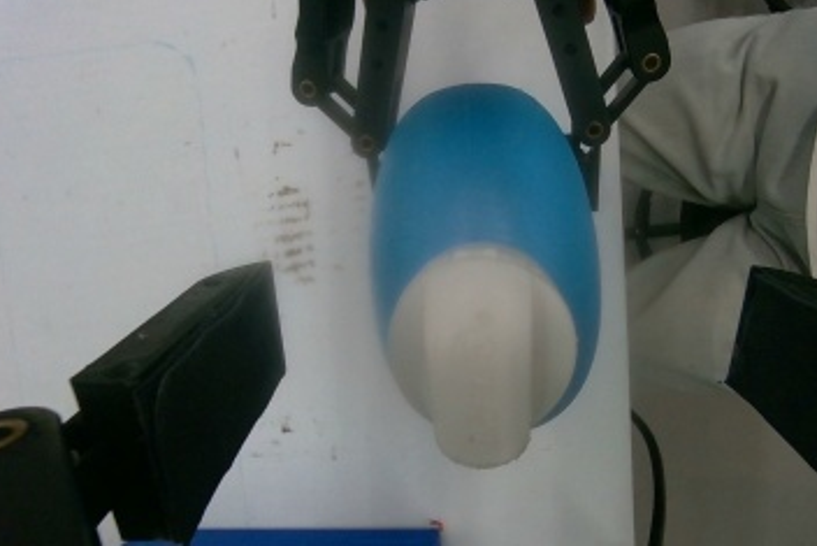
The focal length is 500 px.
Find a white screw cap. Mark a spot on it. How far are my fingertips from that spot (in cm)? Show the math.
Where the fingertips would meet: at (501, 296), depth ≈ 11.2 cm
White screw cap: at (481, 349), depth ≈ 8.3 cm
Forward = object depth - fingertip depth = 8.3 - 11.2 = -2.9 cm
Right of the fingertips ≈ -0.6 cm
Down from the fingertips ≈ 0.7 cm
Total distance = √(forward² + right² + down²) = √((-2.9)² + (-0.6)² + 0.7²) = 3.0 cm
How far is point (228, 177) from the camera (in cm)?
37.0
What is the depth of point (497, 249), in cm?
9.0
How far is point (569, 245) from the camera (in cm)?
10.1
